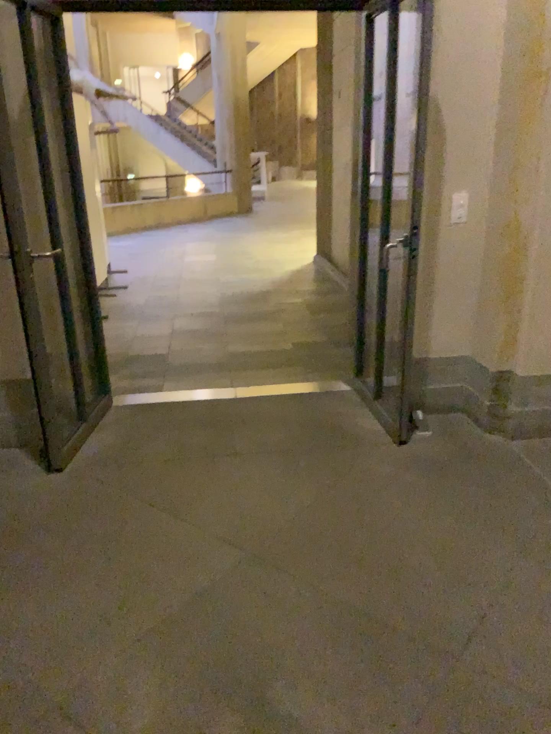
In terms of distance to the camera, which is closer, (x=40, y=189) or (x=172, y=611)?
(x=172, y=611)

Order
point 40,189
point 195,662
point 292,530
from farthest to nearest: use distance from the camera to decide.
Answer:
point 40,189, point 292,530, point 195,662

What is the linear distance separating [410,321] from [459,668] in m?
1.91

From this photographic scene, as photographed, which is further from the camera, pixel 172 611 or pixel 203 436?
pixel 203 436

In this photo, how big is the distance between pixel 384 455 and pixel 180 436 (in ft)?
3.56

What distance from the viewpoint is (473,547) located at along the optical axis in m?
2.33

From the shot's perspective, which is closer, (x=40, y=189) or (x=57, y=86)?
(x=40, y=189)

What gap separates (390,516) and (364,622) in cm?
62

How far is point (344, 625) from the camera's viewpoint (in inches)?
78.0

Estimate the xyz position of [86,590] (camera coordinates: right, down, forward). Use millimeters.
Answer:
(-664, 819, 2158)

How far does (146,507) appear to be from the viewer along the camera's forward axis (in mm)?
2650

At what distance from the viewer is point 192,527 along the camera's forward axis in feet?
8.23

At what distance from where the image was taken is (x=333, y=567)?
7.37 feet

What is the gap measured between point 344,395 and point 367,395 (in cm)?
24

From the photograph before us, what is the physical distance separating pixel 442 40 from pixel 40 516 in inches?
111

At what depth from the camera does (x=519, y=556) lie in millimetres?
2268

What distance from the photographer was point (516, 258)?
9.80ft

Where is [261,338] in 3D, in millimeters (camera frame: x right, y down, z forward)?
(-104, -163, 4824)

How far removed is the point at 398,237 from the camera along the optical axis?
319cm

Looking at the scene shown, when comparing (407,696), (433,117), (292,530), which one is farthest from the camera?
(433,117)

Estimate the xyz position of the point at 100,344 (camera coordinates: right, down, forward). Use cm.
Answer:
(-131, -11, 462)

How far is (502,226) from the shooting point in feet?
9.89

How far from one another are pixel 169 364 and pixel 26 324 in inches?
63.3
